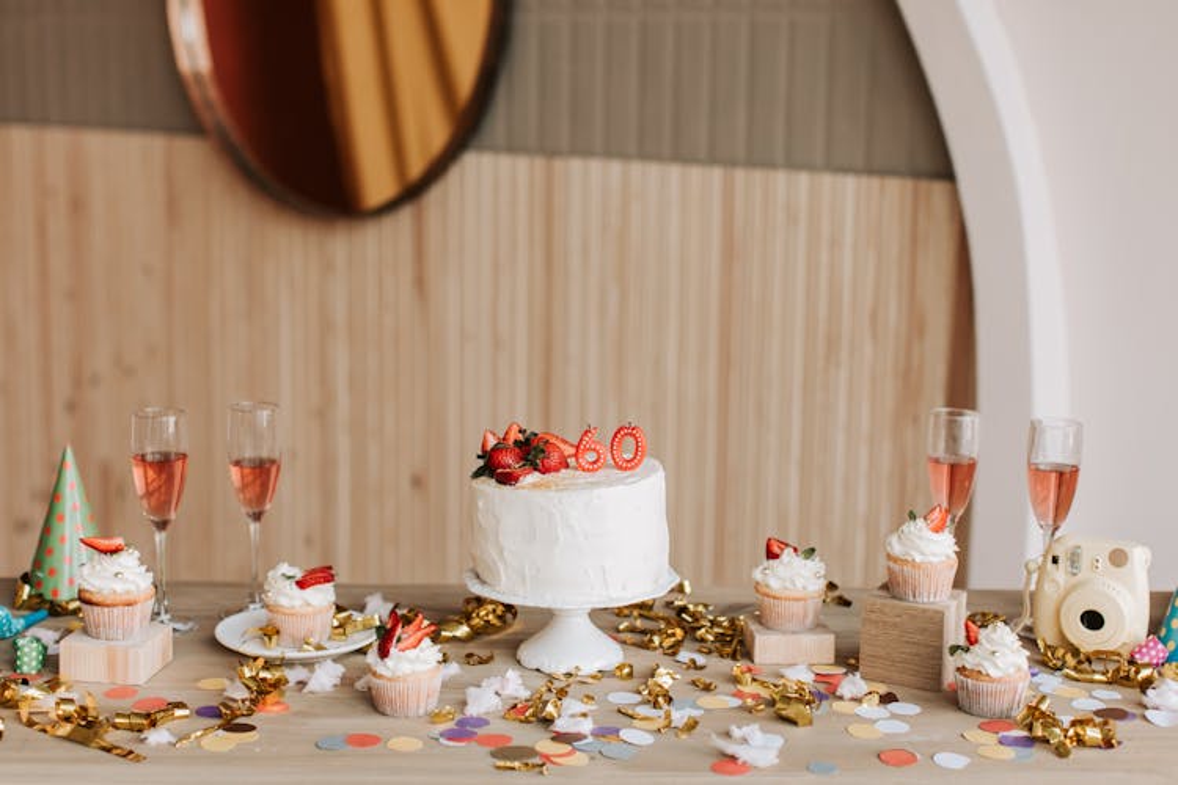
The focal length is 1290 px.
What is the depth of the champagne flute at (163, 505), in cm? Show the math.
Endpoints: (158, 407), (163, 623)
Physical span ≈ 26.9 cm
Span in pixels = √((163 - 158)² + (623 - 407)²) = 216 px
Distance = focal length · physical span / span in pixels = 1290 · 26.9 / 216 = 160.7 cm
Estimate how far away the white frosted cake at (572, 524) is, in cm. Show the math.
Endpoints: (466, 576), (679, 577)
Physical span ≈ 24.9 cm
Span in pixels = √((679 - 466)² + (577 - 576)²) = 213 px
Distance = focal length · physical span / span in pixels = 1290 · 24.9 / 213 = 150.8 cm
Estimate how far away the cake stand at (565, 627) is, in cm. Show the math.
Endpoints: (464, 583), (675, 584)
Physical span ≈ 25.1 cm
Span in pixels = √((675 - 464)² + (584 - 583)²) = 211 px
Distance = focal length · physical span / span in pixels = 1290 · 25.1 / 211 = 153.5 cm
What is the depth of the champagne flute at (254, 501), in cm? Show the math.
Endpoints: (254, 401), (254, 606)
Physical span ≈ 26.4 cm
Span in pixels = 606 - 401 = 205 px
Distance = focal length · physical span / span in pixels = 1290 · 26.4 / 205 = 166.1 cm
